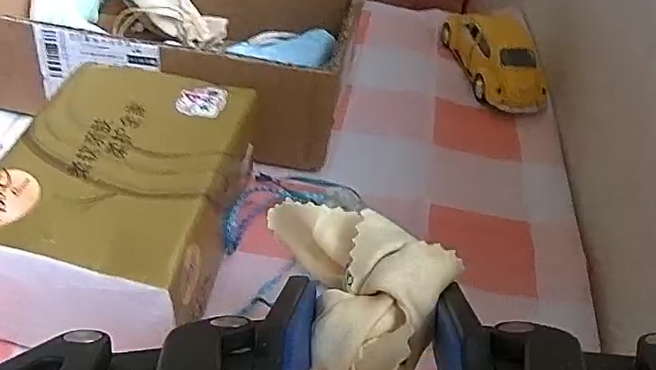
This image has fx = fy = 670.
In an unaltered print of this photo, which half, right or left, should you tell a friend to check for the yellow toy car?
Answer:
Right.
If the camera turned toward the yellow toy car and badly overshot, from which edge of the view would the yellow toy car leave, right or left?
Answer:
Left.
